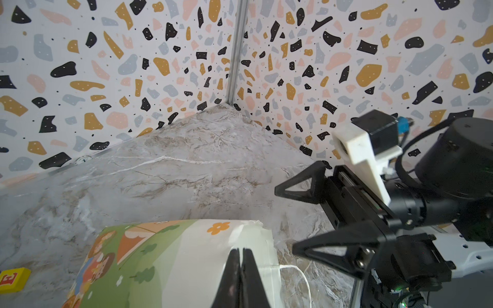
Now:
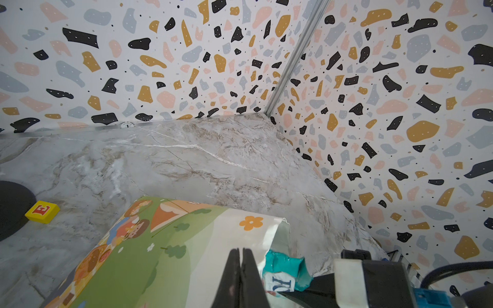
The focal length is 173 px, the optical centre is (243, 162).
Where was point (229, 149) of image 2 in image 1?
[199, 149]
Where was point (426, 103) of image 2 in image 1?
[365, 47]
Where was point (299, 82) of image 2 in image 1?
[249, 61]
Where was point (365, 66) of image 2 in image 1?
[304, 28]
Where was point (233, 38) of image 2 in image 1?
[167, 36]
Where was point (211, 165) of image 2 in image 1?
[184, 171]
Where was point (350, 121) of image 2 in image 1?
[306, 85]
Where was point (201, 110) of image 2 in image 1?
[159, 120]
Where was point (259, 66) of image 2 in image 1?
[204, 57]
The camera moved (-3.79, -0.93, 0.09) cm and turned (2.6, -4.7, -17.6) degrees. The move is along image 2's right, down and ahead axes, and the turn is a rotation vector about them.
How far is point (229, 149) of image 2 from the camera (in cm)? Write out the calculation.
Match in image 1: (199, 149)
Lens distortion: small
With the camera's turn undone = (199, 149) rotated by (-2.6, 4.7, 17.6) degrees = (218, 147)
Shift in x = 218 - 229 = -11 px
Pixels from centre = 218 - 243 = -25 px
Depth = (focal length * move right - pixels from centre * move ahead) / shift = (173 * (-3.79) - (-25) * 0.09) / (-11) = (-655.67 - (-2.25)) / (-11) = -653.42 / (-11) = 59.4 cm
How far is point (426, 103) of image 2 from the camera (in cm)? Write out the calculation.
Match in image 1: (365, 47)
Lens distortion: small, but non-square pixels can throw off triangulation
Estimated depth ~ 48.7 cm
